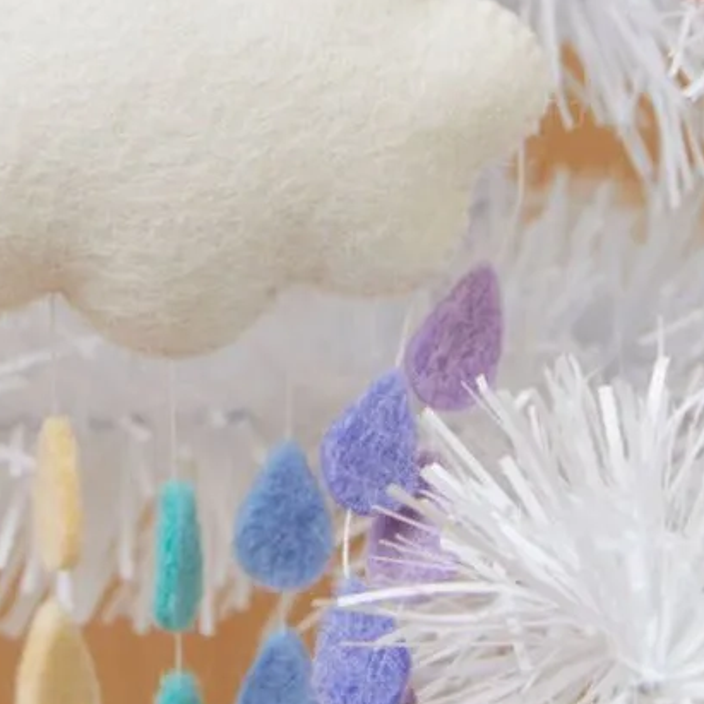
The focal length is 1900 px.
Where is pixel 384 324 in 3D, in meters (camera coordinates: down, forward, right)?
(-0.01, 0.57, 0.01)

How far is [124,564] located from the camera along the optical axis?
0.55 metres

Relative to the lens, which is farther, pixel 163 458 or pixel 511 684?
pixel 163 458

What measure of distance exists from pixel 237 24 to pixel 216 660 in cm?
55

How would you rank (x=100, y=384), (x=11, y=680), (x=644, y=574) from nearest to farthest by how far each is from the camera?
(x=644, y=574) → (x=100, y=384) → (x=11, y=680)

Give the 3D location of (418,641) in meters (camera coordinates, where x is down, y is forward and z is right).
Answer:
(0.06, 0.40, 0.01)

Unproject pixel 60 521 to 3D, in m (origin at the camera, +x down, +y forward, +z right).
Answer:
(0.04, 0.45, -0.07)

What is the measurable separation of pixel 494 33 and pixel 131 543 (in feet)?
0.76

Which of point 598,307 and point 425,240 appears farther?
point 598,307

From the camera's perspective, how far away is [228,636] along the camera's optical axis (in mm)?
882

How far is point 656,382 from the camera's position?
38 centimetres

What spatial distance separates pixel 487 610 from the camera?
1.23 ft

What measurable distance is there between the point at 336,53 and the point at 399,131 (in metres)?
0.02

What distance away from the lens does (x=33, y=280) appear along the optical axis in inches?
15.5

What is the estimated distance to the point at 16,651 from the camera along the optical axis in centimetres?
86

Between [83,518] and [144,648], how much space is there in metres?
0.36

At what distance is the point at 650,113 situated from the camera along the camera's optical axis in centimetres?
82

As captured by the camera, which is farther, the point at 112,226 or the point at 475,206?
the point at 475,206

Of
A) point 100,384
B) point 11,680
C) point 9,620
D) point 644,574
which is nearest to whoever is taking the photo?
point 644,574

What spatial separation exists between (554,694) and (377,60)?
0.42 ft

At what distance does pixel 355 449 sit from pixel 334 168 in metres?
0.07

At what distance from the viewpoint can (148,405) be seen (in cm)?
55

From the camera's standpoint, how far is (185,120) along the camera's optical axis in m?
0.37
